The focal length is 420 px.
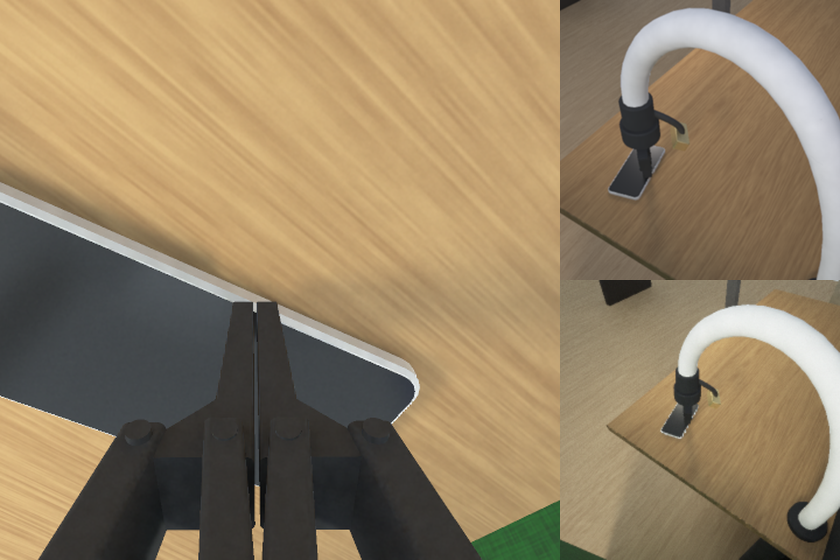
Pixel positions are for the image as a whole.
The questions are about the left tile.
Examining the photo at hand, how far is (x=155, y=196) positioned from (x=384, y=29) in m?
0.070

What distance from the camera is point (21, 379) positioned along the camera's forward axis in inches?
5.30

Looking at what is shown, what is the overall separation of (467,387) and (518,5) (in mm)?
113

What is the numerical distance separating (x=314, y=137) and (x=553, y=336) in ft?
0.331

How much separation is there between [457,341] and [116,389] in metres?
0.114

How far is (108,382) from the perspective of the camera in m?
0.136

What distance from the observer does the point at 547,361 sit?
146 millimetres

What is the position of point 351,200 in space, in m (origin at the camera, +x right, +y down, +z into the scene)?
(0.019, -0.022, 0.116)

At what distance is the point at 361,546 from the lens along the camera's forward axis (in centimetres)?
7.5

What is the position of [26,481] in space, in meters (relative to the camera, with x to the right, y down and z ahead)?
(-0.111, 0.088, 0.173)

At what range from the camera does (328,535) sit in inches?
7.62

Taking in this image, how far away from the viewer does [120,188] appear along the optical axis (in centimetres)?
11.2

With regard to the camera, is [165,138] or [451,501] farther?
[451,501]

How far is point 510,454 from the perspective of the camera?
168 mm

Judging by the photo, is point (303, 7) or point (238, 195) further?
point (238, 195)

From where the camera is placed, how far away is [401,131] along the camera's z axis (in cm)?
10.8
